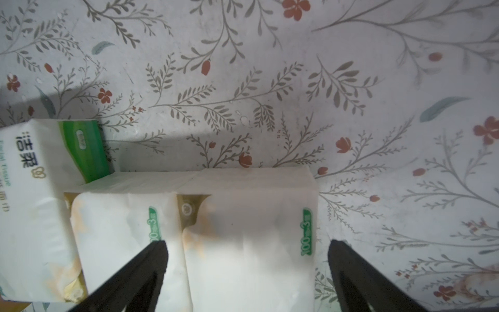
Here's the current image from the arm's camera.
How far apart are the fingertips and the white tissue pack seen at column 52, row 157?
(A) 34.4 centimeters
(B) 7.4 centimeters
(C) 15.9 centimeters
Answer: C
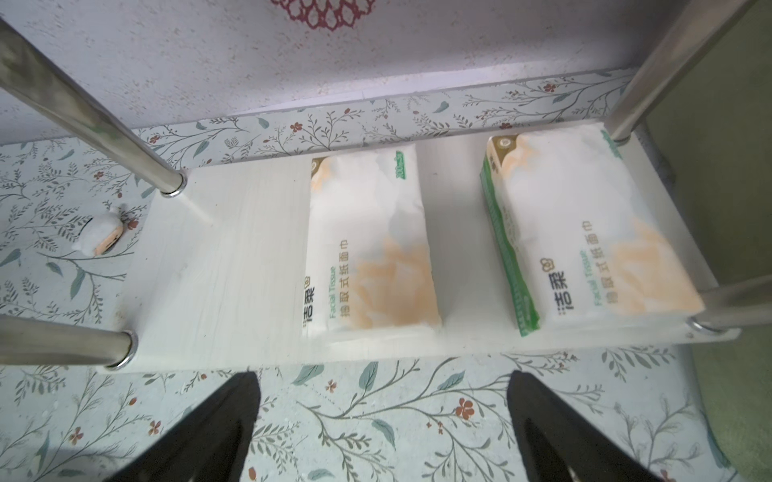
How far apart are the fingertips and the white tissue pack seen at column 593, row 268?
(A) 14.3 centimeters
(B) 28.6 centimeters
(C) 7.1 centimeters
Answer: A
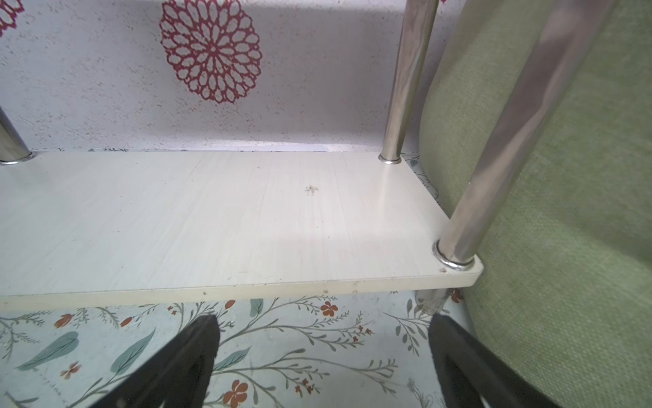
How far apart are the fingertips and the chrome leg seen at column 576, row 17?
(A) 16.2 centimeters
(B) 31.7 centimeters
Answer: A
